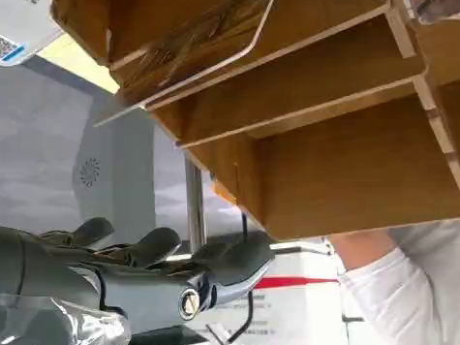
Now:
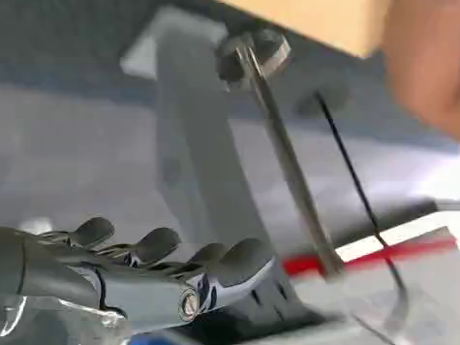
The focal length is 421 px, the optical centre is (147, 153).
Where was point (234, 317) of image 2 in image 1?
hidden
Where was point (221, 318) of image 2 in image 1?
hidden
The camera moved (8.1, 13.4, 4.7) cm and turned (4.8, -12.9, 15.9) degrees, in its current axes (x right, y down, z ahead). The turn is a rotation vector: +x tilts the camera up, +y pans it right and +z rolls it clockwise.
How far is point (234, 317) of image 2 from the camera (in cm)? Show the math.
Match in image 1: hidden, so can't triangulate
Depth ≈ 102.4 cm
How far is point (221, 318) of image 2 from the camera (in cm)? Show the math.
Match in image 1: hidden, so can't triangulate
Depth ≈ 103.4 cm
